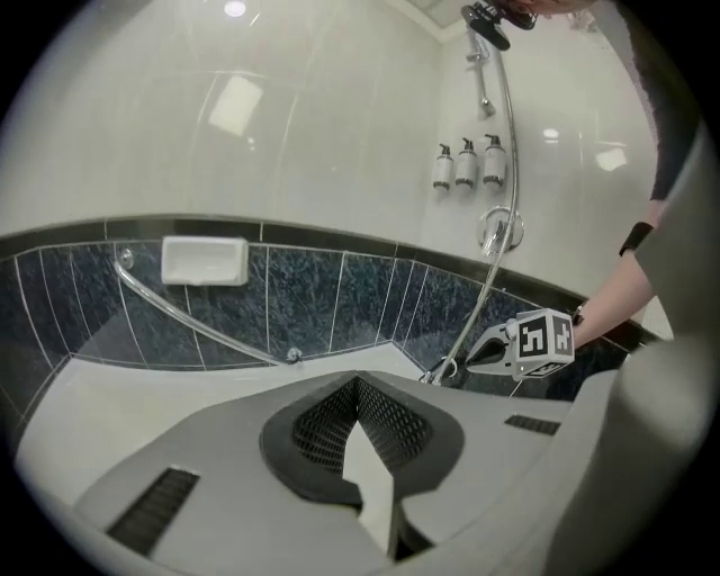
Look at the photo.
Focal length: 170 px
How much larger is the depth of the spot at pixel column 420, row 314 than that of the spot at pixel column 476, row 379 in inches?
about 9.1 in
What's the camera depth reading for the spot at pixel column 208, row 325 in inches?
about 16.0 in
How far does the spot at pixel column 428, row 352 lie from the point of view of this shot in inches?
about 25.4 in
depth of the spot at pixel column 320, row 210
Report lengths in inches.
about 18.2 in
